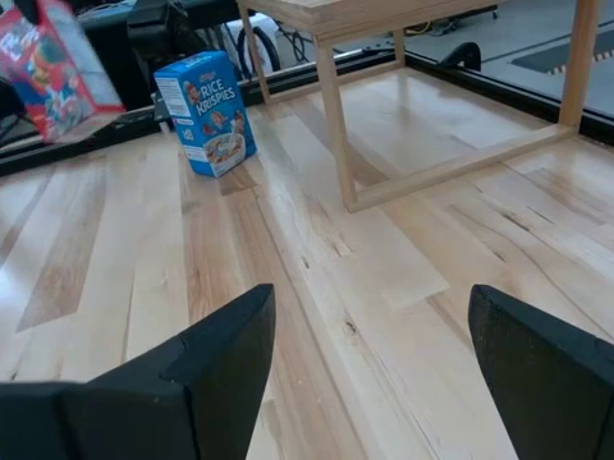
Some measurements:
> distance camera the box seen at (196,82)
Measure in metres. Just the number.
0.435
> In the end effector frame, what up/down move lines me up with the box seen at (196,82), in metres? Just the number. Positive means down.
-0.053
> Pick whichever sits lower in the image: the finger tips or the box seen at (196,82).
the finger tips
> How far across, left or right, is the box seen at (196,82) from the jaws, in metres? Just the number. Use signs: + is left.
+0.157
